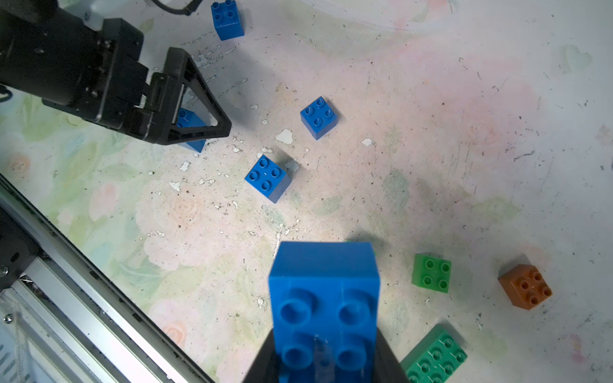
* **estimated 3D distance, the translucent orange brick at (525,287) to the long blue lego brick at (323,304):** 28cm.
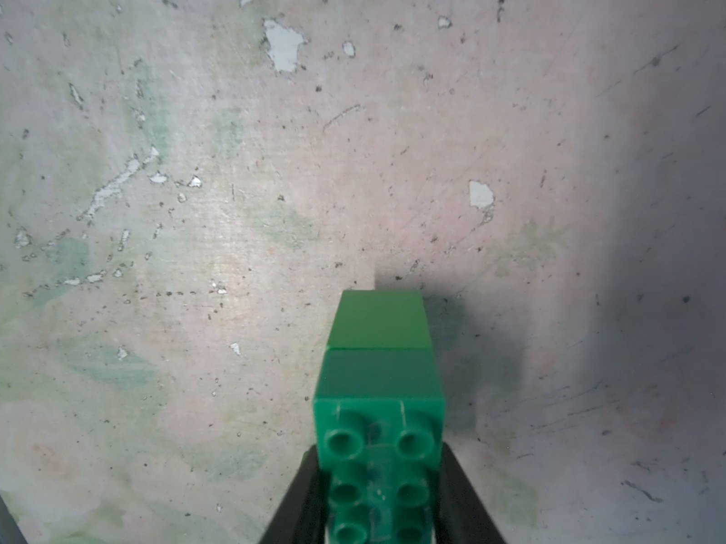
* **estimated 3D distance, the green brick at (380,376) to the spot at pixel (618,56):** 14cm.
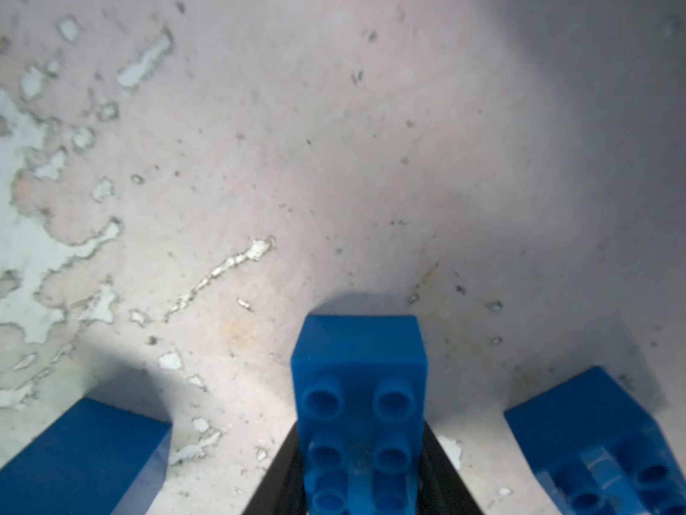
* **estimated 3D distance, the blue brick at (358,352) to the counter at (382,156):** 4cm.
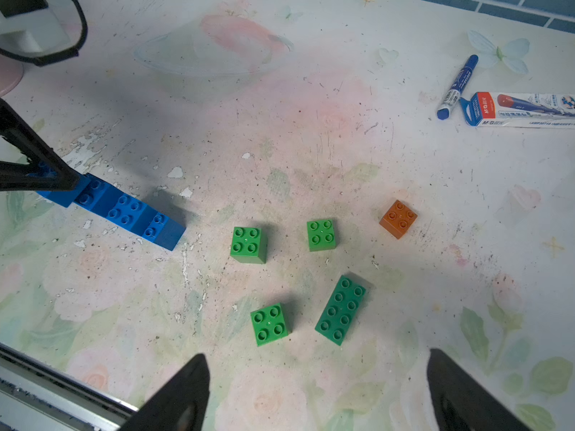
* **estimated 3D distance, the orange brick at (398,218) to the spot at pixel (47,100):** 57cm.
